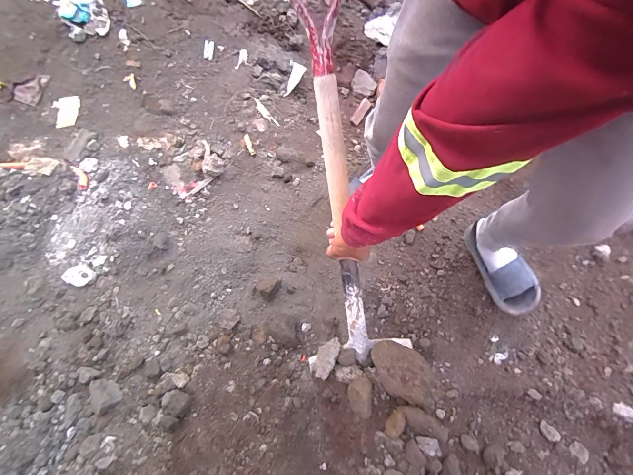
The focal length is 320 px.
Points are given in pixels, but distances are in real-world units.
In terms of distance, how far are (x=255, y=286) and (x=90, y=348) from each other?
1.642 ft

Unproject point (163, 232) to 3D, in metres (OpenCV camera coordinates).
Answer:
(-0.481, -0.014, 1.005)

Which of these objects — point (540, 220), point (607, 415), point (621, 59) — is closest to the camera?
point (621, 59)

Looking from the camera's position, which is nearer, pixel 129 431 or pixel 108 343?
pixel 129 431

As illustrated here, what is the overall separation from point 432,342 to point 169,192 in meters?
0.940

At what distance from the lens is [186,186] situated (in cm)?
106.0

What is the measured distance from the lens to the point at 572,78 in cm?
15.6

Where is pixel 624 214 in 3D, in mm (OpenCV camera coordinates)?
(429, -31, 447)

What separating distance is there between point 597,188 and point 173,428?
1.004 meters

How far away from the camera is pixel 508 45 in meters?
0.177

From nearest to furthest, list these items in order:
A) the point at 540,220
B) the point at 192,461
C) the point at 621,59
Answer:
the point at 621,59, the point at 540,220, the point at 192,461

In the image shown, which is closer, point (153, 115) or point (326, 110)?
point (326, 110)

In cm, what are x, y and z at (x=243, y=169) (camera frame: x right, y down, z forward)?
(-24.4, -22.8, 107.2)

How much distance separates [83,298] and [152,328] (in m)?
0.242

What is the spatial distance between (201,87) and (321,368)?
3.456 ft

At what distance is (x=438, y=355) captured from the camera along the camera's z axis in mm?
918

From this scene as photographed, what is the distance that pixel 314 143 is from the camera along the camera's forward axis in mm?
1091

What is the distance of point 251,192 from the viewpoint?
1.046 meters

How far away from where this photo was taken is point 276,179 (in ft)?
3.460

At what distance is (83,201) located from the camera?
40.78 inches

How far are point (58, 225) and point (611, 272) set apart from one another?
68.84 inches

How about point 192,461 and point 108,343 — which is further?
point 108,343

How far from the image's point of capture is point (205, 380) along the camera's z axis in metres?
0.871
